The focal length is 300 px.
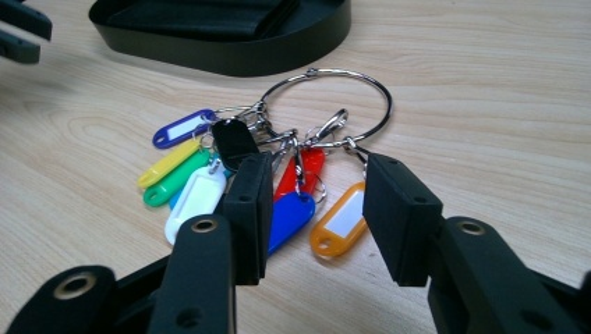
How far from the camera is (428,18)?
10.18 inches

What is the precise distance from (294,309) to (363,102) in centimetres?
13.7

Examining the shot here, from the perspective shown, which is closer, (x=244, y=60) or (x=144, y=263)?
(x=144, y=263)

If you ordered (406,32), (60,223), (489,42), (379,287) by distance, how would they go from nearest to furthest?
(379,287) → (60,223) → (489,42) → (406,32)

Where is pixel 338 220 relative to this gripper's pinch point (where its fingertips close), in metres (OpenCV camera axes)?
(0.012, 0.017, 0.034)

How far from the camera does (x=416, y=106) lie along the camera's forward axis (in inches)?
7.63

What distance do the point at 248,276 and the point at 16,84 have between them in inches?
14.29

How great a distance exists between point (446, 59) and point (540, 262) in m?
0.15

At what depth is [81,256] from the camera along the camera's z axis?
0.530 ft

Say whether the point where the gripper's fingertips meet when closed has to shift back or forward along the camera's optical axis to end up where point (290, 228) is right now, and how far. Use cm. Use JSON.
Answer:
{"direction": "forward", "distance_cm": 2.9}

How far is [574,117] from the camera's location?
168 mm

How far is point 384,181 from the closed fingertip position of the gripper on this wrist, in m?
0.03

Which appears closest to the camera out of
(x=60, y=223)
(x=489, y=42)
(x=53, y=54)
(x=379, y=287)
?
(x=379, y=287)

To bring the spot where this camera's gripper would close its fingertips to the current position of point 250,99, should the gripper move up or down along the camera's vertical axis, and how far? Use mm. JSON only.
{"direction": "up", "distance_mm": 59}

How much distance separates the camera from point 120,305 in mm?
62

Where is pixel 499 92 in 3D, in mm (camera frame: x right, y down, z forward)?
(130, -48, 190)

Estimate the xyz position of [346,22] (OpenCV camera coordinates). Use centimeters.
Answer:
(4.4, -12.2, 25.3)

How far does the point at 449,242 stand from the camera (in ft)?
0.23

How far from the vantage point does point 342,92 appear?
0.21 metres

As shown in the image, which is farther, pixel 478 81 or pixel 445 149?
pixel 478 81

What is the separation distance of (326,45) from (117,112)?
17.7 centimetres

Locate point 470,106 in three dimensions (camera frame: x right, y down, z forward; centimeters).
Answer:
(10.9, -3.8, 18.6)

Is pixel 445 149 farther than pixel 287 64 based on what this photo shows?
No

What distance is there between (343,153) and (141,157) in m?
0.13

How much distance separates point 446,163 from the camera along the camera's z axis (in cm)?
16.2

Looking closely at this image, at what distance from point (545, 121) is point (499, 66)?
0.186 ft

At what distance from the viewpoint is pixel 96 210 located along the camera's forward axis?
18.0cm
